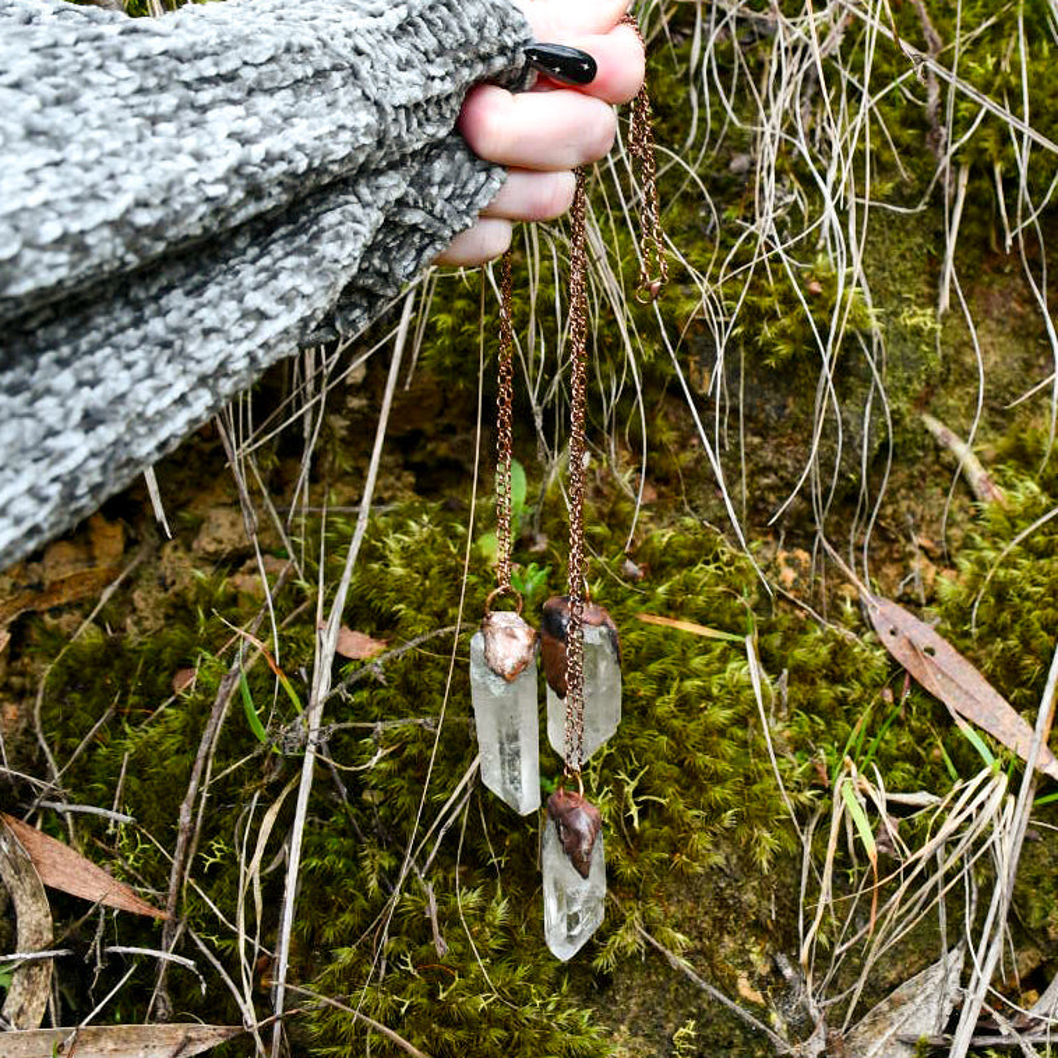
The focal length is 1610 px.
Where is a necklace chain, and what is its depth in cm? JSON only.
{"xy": [578, 483], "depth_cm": 38.1}
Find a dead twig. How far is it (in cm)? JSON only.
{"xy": [186, 813], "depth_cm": 40.0}
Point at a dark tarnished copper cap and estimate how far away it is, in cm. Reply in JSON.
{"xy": [560, 631], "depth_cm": 37.9}
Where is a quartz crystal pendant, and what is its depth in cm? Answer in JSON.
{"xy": [507, 709], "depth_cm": 37.7}
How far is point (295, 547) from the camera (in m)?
0.459
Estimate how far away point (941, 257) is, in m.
0.501
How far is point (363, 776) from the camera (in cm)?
41.6
